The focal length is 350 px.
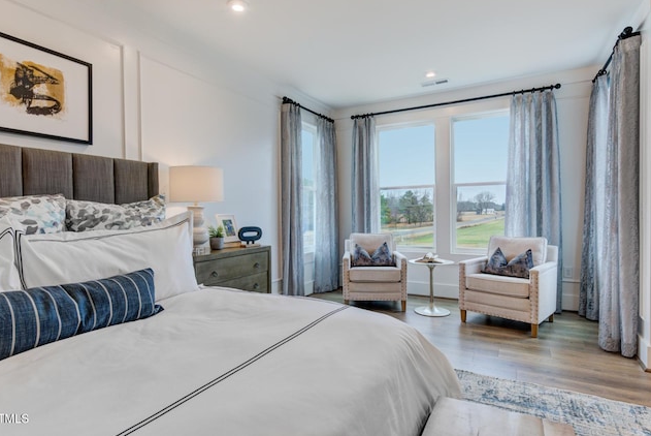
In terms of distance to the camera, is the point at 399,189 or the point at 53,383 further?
the point at 399,189

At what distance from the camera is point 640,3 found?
263 centimetres

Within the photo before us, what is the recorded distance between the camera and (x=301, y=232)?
14.7 feet

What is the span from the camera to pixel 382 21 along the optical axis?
286 centimetres

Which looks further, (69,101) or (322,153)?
(322,153)

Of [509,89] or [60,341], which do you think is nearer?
[60,341]

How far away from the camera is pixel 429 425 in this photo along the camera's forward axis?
1.12 metres

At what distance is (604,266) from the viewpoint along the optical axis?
127 inches

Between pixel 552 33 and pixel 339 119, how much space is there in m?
2.90

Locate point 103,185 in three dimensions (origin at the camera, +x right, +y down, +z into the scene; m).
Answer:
(-1.44, -0.21, 2.30)

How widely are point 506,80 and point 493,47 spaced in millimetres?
1075

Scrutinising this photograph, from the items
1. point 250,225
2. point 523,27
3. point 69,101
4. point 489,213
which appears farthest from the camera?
point 489,213

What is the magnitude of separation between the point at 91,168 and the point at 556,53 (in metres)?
4.23

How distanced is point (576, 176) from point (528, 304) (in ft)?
5.83

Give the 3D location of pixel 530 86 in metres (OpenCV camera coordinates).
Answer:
(2.43, -1.56, 4.18)

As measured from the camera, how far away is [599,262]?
3.44 metres

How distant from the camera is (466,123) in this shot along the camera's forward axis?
4.68 metres

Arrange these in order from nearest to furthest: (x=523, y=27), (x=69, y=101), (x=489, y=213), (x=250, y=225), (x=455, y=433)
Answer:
(x=455, y=433) < (x=69, y=101) < (x=523, y=27) < (x=250, y=225) < (x=489, y=213)

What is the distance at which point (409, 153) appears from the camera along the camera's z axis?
5.07 meters

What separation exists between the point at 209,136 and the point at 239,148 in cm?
42

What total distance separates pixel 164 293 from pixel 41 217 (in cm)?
69

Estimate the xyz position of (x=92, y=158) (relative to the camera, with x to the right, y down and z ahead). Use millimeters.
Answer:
(-1491, -379, 2258)

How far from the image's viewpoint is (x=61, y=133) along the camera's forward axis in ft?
7.37
